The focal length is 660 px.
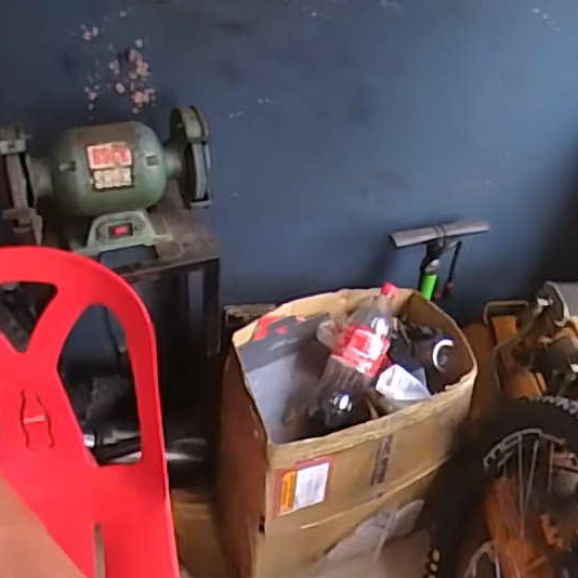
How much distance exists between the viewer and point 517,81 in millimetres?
1245

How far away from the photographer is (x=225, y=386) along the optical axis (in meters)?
1.290

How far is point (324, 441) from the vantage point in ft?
3.649

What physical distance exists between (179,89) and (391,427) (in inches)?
27.22

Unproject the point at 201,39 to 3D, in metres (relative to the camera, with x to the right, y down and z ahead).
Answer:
(-0.145, -0.418, 1.072)

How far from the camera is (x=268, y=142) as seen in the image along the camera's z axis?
1.218 m

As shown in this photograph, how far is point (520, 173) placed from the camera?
1338mm

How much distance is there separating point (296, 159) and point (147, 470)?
0.606 meters

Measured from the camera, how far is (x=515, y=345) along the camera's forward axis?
4.575ft

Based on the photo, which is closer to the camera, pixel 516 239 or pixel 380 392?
pixel 380 392

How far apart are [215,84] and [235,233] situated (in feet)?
1.131

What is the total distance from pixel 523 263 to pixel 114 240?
0.962m

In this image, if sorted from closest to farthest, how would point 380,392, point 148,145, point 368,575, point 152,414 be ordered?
point 148,145, point 152,414, point 380,392, point 368,575

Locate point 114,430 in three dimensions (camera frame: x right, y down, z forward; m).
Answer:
(-0.353, 0.282, 1.400)

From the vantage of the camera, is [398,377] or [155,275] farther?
[398,377]

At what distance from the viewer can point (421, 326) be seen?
135.6cm

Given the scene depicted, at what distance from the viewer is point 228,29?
3.476ft

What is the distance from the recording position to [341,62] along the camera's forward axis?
1126 millimetres

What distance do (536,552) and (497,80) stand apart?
2.890ft

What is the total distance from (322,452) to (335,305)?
351 millimetres

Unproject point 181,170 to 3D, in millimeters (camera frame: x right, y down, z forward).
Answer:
(-178, -199, 1090)

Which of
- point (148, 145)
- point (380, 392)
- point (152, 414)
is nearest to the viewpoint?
point (148, 145)
